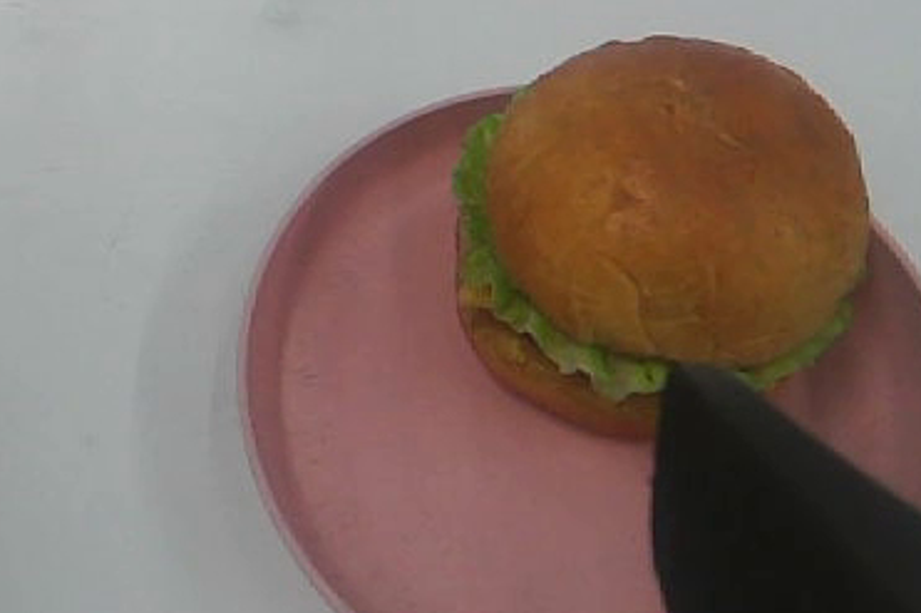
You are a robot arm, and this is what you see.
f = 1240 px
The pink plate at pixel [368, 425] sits 267 mm from the gripper's fingertips.
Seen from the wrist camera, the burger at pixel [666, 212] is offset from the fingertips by 89 mm to the right.
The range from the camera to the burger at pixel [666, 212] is 305 mm.
